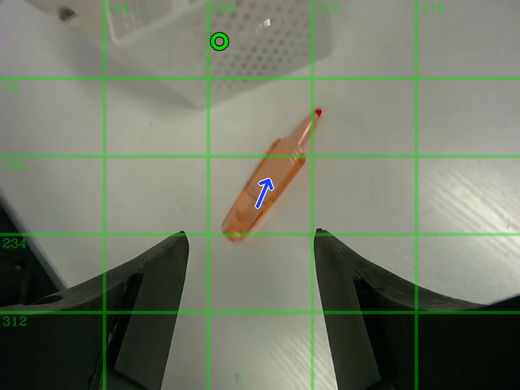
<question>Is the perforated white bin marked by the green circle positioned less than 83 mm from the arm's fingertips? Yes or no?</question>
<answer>no</answer>
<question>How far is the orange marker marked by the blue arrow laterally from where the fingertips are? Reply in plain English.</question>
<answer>Maybe 11 mm to the right.</answer>
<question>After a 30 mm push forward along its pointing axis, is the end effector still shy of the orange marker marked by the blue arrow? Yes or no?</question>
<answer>yes</answer>
